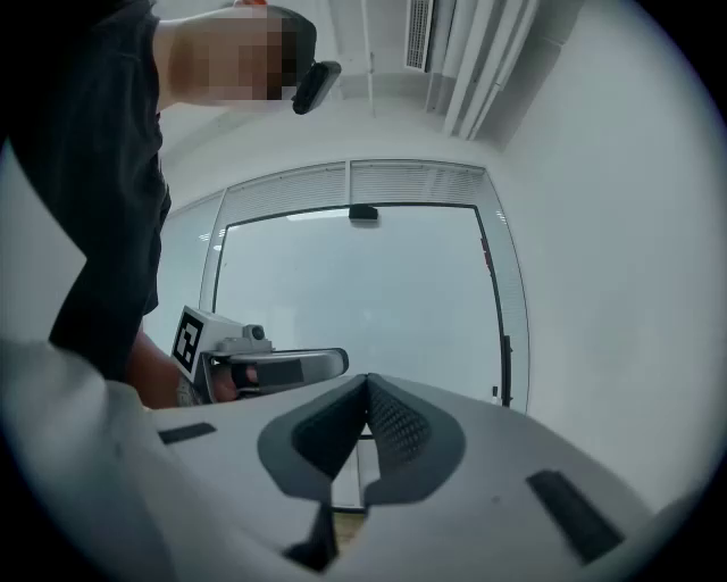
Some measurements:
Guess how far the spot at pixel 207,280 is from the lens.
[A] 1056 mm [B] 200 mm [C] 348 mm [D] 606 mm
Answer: [A]
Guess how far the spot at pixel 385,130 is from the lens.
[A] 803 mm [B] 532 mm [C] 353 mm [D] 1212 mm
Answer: [D]
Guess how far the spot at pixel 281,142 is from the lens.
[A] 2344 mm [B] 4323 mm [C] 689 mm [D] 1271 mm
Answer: [D]
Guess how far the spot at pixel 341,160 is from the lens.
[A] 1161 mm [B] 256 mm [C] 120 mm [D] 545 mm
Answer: [A]
